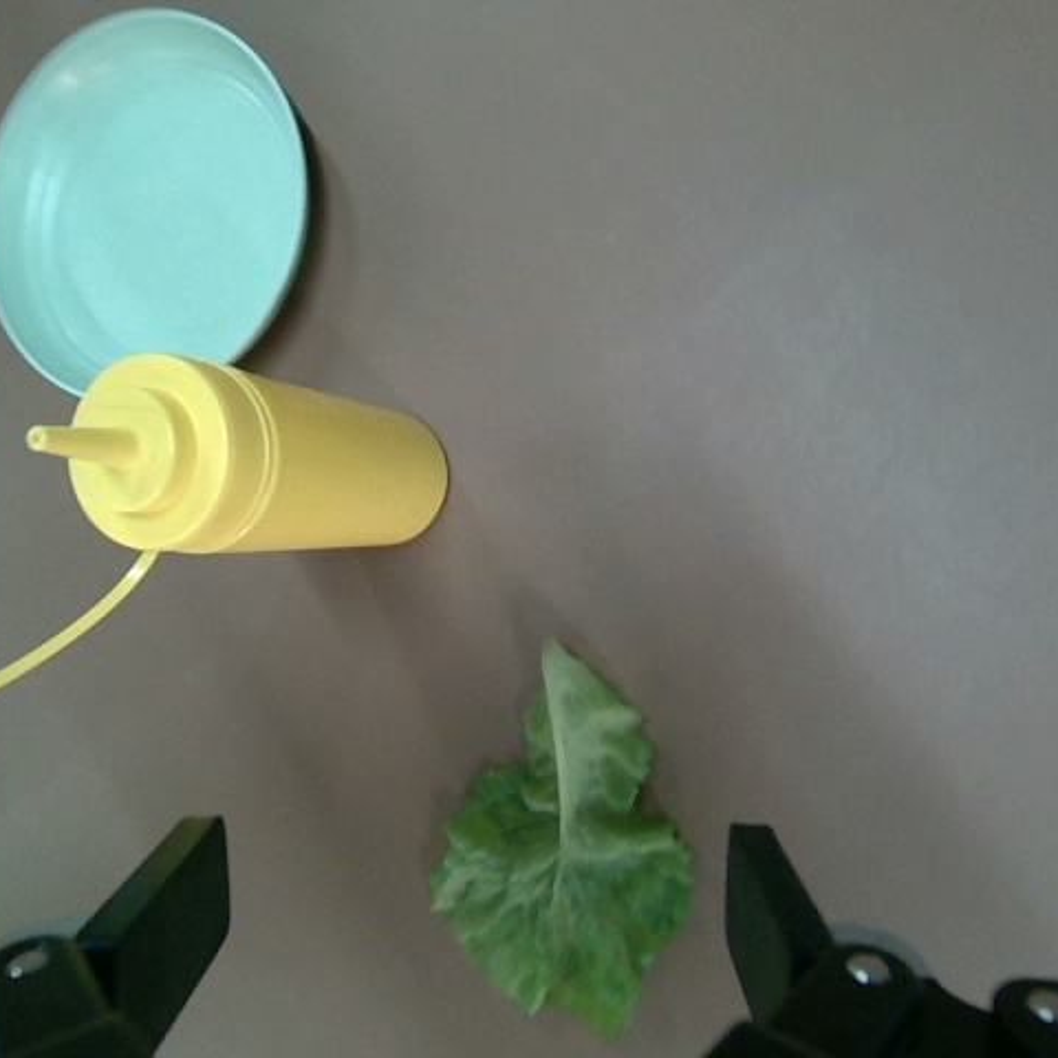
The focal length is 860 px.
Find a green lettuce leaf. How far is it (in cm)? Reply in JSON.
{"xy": [563, 887], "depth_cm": 37.4}
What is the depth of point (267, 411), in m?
0.272
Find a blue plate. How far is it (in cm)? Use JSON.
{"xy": [146, 186], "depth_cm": 44.6}
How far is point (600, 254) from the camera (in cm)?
38.6
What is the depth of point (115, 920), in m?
0.116
